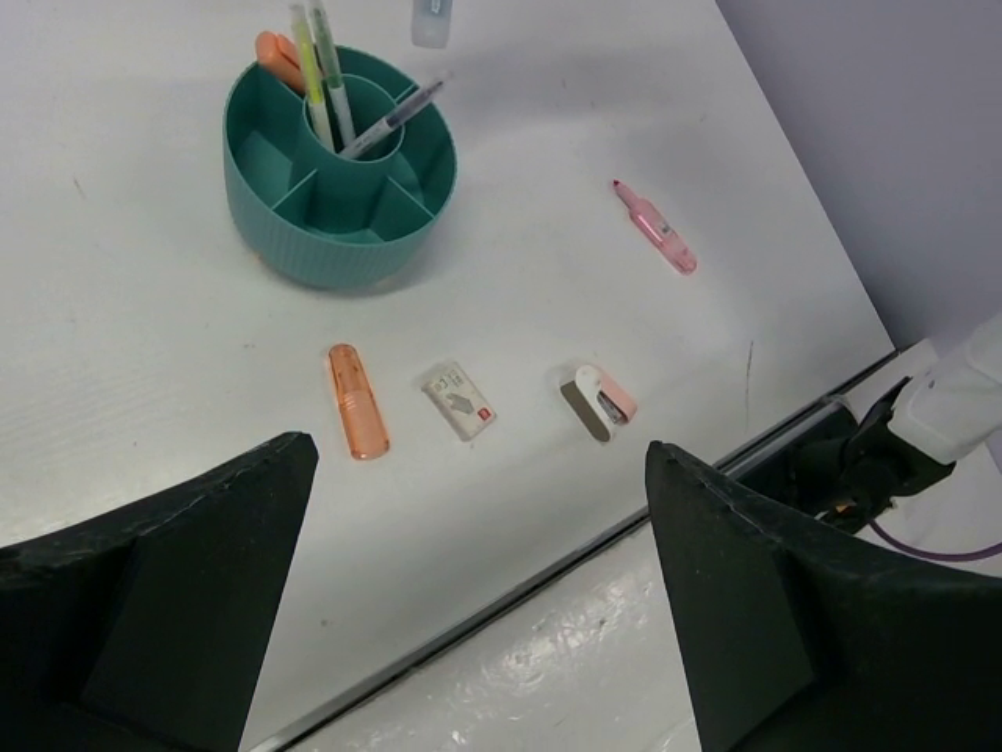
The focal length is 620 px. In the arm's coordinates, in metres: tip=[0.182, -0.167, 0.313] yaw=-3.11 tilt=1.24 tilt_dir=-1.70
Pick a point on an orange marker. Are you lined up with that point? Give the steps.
Orange marker: at (367, 434)
Where the gripper would land if lowered vertically: (307, 534)
Gap right in the image: about 0.032 m
Gap up in the image: about 0.069 m
Image right, in the arm's axes = (cos(yaw), sin(yaw)) = (cos(-3.11), sin(-3.11)) = (-1.000, -0.032)
Image up, in the arm's axes = (-sin(yaw), cos(yaw)) = (0.032, -1.000)
Move = gap right * image right + gap up * image up = 0.032 * (-1.000, -0.032) + 0.069 * (0.032, -1.000) = (-0.030, -0.070) m
Target = tip + move = (0.182, -0.167) + (-0.030, -0.070) = (0.152, -0.237) m
Length of the move = sqrt((-0.030)^2 + (-0.070)^2) = 0.076 m
Lined up (within 0.02 m)? 0.076 >= 0.02, so no
